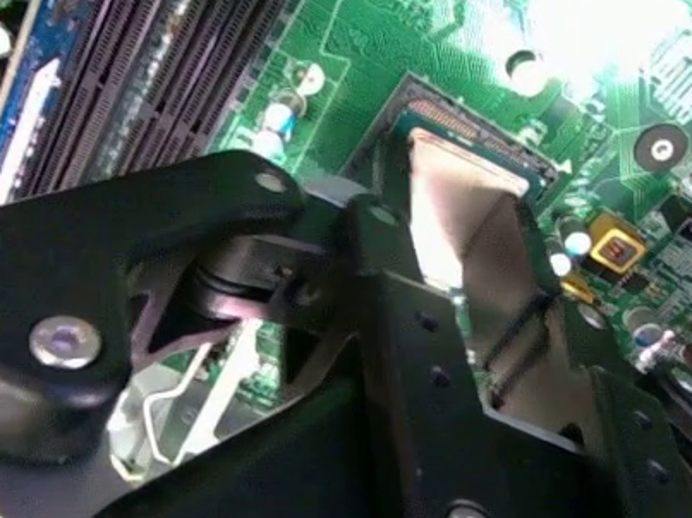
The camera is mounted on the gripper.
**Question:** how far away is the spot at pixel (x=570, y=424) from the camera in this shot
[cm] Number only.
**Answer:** 10

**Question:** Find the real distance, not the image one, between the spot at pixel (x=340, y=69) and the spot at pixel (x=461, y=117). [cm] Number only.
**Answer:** 3

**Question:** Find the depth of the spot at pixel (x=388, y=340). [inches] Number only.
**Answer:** 3

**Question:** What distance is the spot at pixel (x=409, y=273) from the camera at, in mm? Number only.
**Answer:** 101

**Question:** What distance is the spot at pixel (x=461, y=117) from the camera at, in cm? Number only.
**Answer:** 15

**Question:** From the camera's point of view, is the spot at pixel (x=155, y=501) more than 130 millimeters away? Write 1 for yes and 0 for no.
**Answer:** 0

